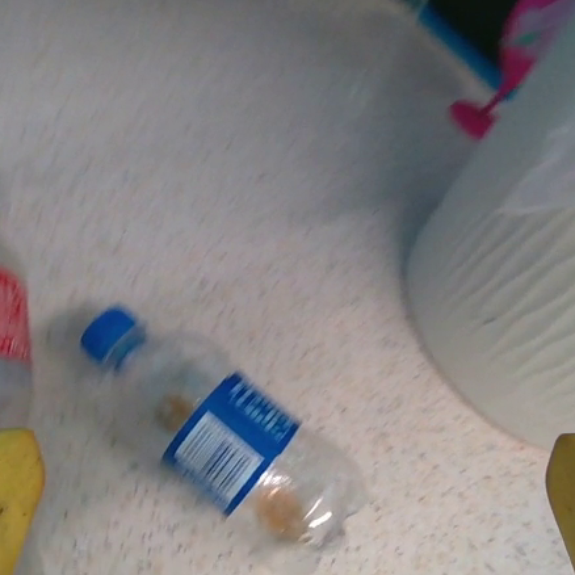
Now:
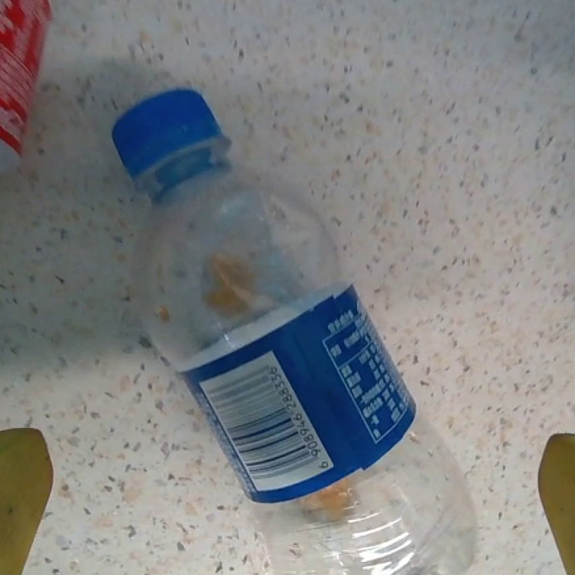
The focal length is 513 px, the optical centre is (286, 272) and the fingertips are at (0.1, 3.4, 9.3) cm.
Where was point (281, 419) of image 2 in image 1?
[225, 447]
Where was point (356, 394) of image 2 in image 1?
[260, 418]
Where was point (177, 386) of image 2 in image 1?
[163, 484]
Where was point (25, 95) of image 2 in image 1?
[27, 342]
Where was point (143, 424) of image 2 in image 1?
[150, 518]
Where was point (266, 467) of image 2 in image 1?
[226, 482]
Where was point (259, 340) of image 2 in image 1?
[198, 409]
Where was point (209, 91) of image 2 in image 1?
[124, 304]
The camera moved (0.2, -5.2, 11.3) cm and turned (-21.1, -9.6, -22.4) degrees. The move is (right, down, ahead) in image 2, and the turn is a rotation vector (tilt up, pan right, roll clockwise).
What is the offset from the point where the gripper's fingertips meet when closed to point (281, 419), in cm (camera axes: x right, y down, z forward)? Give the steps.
Same point in image 1: (225, 447)
Lens distortion: small
Corrected for the turn = (225, 447) rotated by (21.1, 9.6, 22.4) degrees = (288, 237)
Parallax in y = 237 - 419 = -182 px
Pixels from centre = 237 - 272 = -35 px
Depth = (focal length · move down - pixels from centre · move ahead) / parallax = (513 · (-5.2) - (-35) · 11.3) / (-182) = (-2667.6 - (-395.5)) / (-182) = -2272.1 / (-182) = 12.5 cm
Right of the camera = (x - centre x) · depth / focal length = (281 - 286) · 12.5 / 513 = -0.1 cm
Down from the camera = (y - centre y) · depth / focal length = (419 - 272) · 12.5 / 513 = 3.6 cm
From the fingertips = (right, down, depth) - fingertips = (-0.1, 3.6, 12.5) - (0.1, 3.4, 9.3) = (-0.2, 0.2, 3.2) cm
Is that point where the fingertips would close? no
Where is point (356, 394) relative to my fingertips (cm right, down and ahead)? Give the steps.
Same point in image 1: (260, 418)
Lens distortion: small
Corrected for the turn = (260, 418) rotated by (21.1, 9.6, 22.4) degrees = (329, 226)
Parallax in y = 226 - 394 = -168 px
Pixels from centre = 226 - 272 = -46 px
Depth = (focal length · move down - pixels from centre · move ahead) / parallax = (513 · (-5.2) - (-46) · 11.3) / (-168) = (-2667.6 - (-519.8)) / (-168) = -2147.8 / (-168) = 12.8 cm
Right of the camera = (x - centre x) · depth / focal length = (356 - 286) · 12.8 / 513 = 1.7 cm
Down from the camera = (y - centre y) · depth / focal length = (394 - 272) · 12.8 / 513 = 3.0 cm
From the fingertips = (right, down, depth) - fingertips = (1.7, 3.0, 12.8) - (0.1, 3.4, 9.3) = (1.6, -0.4, 3.5) cm
Is that point where the fingertips would close? no
